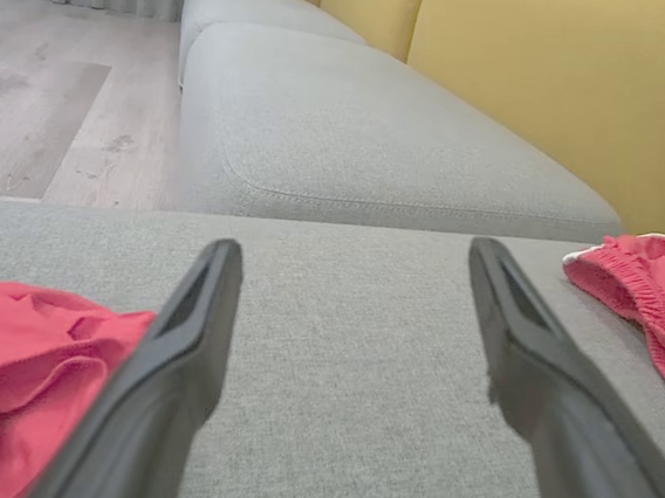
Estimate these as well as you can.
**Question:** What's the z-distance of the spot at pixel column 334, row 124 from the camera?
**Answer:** 74.5 centimetres

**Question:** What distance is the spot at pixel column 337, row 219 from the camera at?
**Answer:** 62.5 centimetres

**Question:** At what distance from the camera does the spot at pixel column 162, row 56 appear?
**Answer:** 247.5 centimetres

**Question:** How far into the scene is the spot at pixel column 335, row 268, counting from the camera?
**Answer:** 38.1 centimetres

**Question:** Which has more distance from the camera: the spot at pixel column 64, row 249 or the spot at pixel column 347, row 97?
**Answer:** The spot at pixel column 347, row 97

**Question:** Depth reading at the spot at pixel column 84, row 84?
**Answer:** 188.9 centimetres

